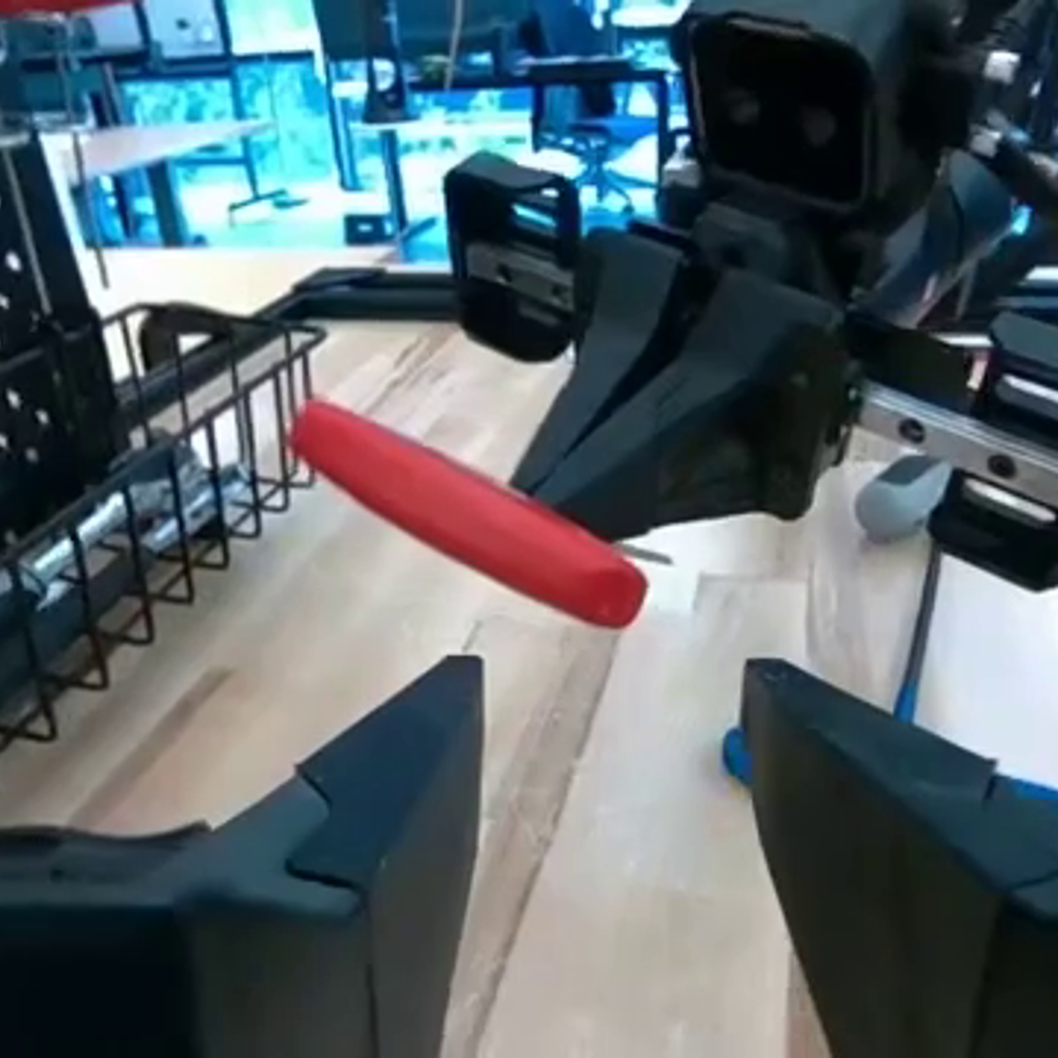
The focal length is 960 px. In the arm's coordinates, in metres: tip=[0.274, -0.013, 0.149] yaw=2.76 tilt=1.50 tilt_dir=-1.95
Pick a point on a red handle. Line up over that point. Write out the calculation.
Red handle: pixel (468, 512)
Where the gripper would land: below the picture
Gap right in the picture ≈ -0.020 m
Gap up in the picture ≈ 0.051 m
Picture right, in the arm's axes = (cos(yaw), sin(yaw)) = (cos(2.76), sin(2.76)) = (-0.928, 0.372)
Picture up, in the arm's axes = (-sin(yaw), cos(yaw)) = (-0.372, -0.928)
Move = gap right * picture right + gap up * picture up = -0.020 * (-0.928, 0.372) + 0.051 * (-0.372, -0.928) = (0.000, -0.055) m
Target = tip + move = (0.274, -0.013) + (0.000, -0.055) = (0.274, -0.068) m
Length of the move = sqrt(0.000^2 + (-0.055)^2) = 0.055 m
Lined up already (within 0.02 m)? 0.055 >= 0.02, so no
